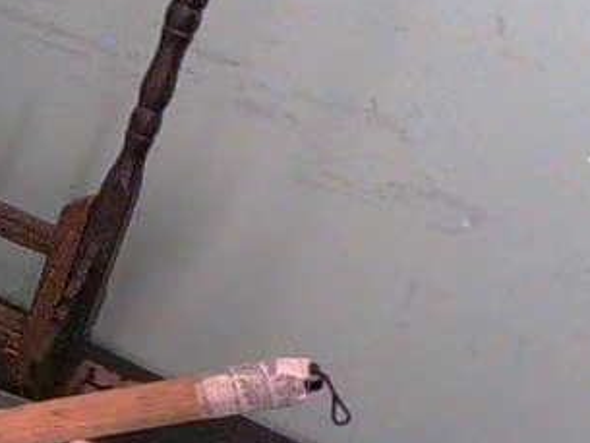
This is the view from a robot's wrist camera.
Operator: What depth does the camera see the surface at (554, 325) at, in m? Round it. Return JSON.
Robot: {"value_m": 0.41}
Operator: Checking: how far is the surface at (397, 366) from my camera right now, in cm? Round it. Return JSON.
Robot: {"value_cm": 43}
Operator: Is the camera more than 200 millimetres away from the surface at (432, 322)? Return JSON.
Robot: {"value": true}
